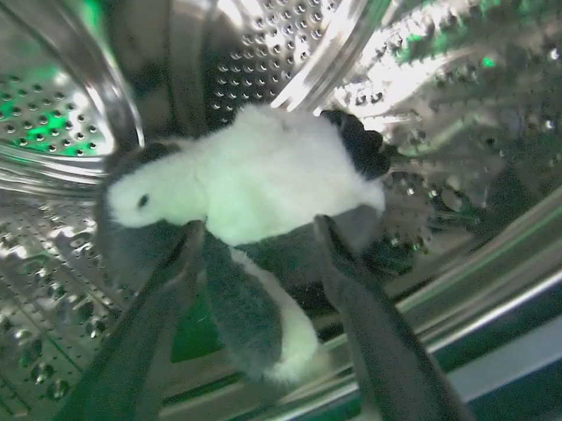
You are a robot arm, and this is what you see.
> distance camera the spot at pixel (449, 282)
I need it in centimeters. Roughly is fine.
It's about 12 centimeters away.
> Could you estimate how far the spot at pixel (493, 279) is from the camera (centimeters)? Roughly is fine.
About 11 centimeters.
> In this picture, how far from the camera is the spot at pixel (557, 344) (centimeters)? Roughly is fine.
I'd say 9 centimeters.
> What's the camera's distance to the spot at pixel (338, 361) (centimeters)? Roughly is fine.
Around 12 centimeters.
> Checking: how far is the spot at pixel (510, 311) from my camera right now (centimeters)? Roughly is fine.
That's 10 centimeters.
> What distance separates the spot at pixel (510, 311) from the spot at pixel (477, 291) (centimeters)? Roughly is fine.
Best guess: 1 centimeter.
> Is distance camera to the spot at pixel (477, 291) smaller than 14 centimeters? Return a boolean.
true
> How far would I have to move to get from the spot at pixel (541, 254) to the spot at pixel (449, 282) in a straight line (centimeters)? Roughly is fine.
It's about 3 centimeters.
